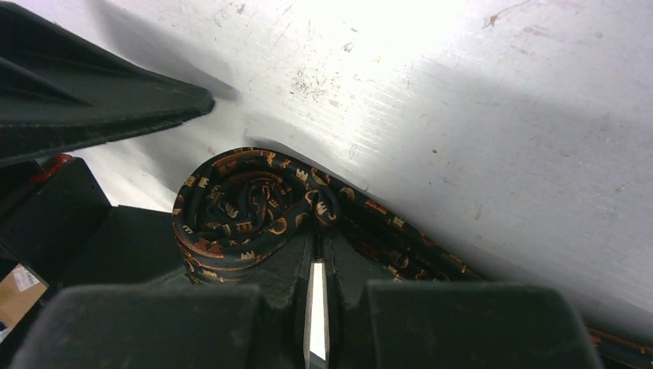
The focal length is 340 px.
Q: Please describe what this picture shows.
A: A dark gripper is positioned over a black patterned fabric that is coiled at one end and lies on a scuffed, pale surface, with other dark objects at the left.
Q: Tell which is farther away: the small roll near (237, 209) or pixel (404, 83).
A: small roll near (237, 209)
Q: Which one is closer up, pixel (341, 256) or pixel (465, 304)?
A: pixel (465, 304)
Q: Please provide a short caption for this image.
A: Coiled black patterned fabric beneath a gripper
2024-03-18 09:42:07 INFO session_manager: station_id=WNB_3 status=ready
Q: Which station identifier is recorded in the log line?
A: The recorded station identifier is WNB_3.
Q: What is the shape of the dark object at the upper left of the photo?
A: Long and tapering to a blunt tip
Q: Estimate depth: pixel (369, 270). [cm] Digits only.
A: 8.8
